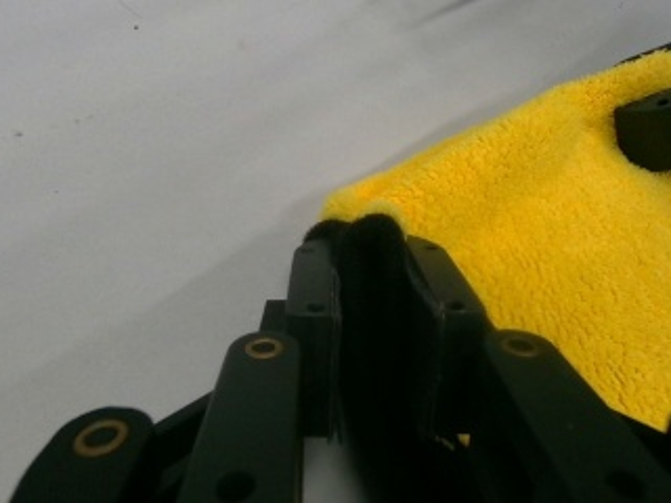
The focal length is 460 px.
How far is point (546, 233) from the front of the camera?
11.4 cm

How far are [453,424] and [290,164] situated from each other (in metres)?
0.087

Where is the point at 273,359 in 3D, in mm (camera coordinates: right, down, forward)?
(-9, 16, 66)

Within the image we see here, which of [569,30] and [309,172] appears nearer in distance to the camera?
[309,172]

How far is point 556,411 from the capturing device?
0.178ft

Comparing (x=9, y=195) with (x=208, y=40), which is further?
(x=208, y=40)

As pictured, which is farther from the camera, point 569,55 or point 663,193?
point 569,55

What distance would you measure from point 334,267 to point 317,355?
21mm

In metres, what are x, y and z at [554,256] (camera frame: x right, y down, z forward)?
(0.052, 0.001, 0.110)

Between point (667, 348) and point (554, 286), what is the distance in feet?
0.089

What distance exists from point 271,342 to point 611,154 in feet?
0.390

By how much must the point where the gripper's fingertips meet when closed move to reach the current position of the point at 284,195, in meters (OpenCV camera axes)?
(-0.020, -0.023, 0.014)

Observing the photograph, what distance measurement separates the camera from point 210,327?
0.349 feet

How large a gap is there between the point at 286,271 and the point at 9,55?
106 millimetres

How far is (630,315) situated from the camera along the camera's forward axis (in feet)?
0.342

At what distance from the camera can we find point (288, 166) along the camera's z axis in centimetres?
13.3

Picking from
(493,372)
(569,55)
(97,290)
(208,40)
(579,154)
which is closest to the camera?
(493,372)

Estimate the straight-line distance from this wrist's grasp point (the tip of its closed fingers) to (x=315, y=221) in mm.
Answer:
22

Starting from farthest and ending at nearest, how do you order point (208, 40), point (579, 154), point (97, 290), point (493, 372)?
point (208, 40) → point (579, 154) → point (97, 290) → point (493, 372)

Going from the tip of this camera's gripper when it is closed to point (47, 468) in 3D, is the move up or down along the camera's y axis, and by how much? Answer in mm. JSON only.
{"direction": "down", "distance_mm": 17}

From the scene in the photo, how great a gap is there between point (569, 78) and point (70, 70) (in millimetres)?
179

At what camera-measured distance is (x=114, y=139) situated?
125 millimetres

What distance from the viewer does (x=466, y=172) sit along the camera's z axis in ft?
0.348

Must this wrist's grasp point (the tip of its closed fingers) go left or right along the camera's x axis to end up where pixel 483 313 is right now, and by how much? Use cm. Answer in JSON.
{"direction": "right", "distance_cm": 1.7}

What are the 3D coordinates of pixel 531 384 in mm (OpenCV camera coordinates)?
(25, 17, 59)

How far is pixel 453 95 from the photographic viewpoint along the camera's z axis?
0.163m

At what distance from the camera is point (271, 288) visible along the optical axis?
114 millimetres
